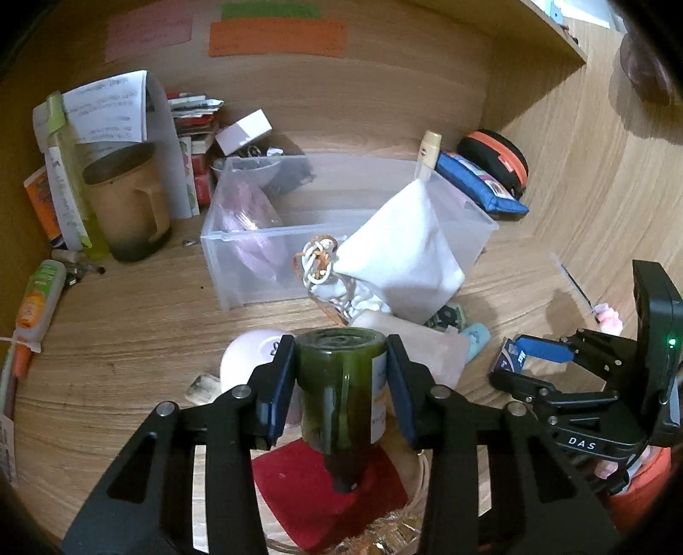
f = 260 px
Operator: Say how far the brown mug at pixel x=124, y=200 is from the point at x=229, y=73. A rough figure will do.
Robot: 25 cm
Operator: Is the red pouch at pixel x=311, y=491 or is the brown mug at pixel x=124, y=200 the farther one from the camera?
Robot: the brown mug
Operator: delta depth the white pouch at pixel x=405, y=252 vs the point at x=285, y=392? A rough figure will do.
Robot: 7 cm
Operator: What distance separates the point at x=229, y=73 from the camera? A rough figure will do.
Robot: 27 cm
